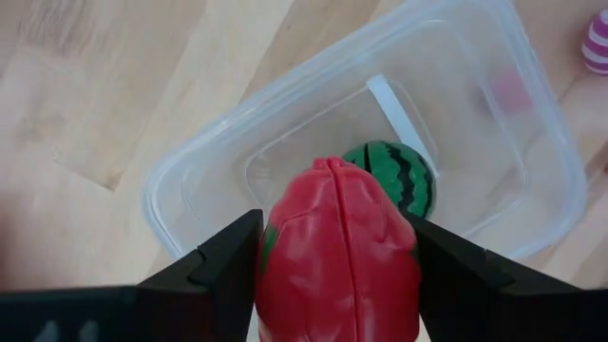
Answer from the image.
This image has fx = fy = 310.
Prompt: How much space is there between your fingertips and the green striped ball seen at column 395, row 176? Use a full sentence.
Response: From the end effector fingertips to the green striped ball seen at column 395, row 176 it is 6.5 centimeters.

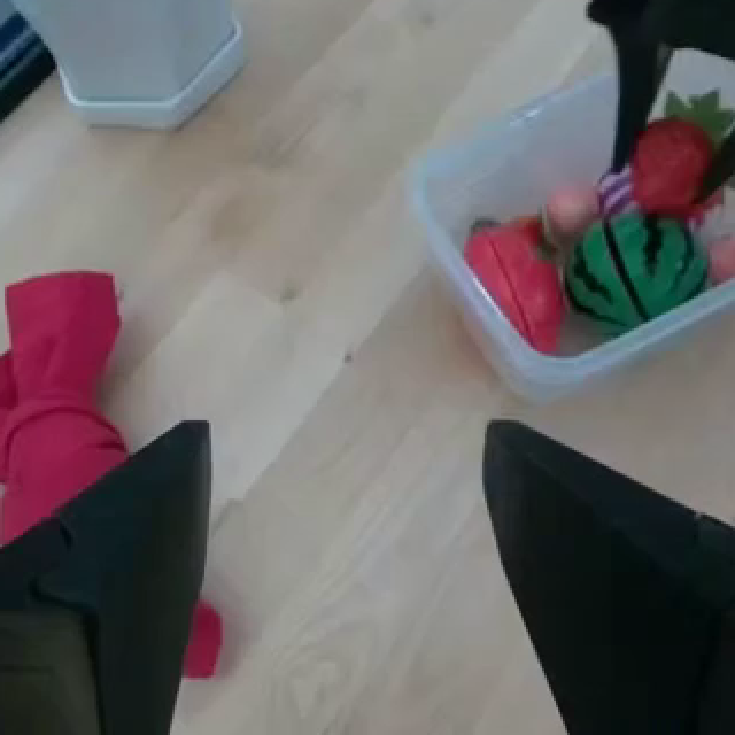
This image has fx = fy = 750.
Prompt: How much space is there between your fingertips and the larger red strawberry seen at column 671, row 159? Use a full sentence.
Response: From the end effector fingertips to the larger red strawberry seen at column 671, row 159 it is 25.7 centimeters.

